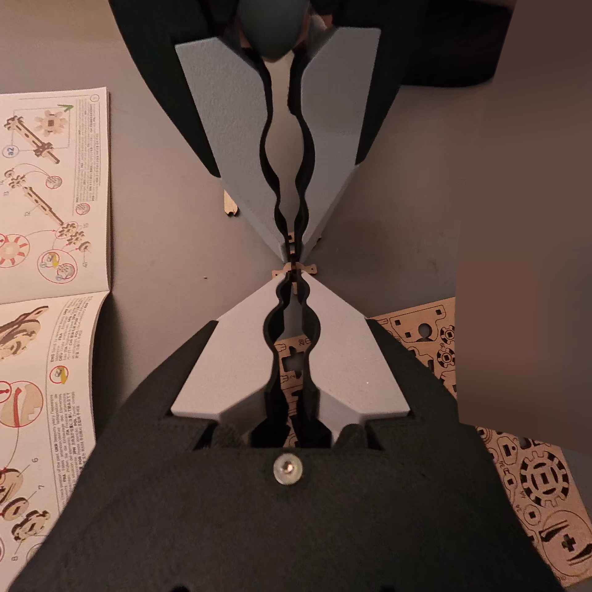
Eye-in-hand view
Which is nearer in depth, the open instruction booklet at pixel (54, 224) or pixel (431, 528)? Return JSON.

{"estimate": "pixel (431, 528)"}

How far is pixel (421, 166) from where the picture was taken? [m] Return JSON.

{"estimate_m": 0.188}

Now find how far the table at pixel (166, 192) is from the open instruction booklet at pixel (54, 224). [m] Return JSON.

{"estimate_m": 0.070}

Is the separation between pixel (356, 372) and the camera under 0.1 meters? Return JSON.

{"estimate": true}

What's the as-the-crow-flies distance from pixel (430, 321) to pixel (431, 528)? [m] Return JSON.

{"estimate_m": 0.137}

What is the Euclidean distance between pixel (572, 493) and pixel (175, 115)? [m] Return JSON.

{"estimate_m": 0.277}

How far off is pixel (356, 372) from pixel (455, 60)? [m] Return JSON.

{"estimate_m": 0.260}

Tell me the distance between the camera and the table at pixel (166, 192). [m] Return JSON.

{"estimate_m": 0.169}

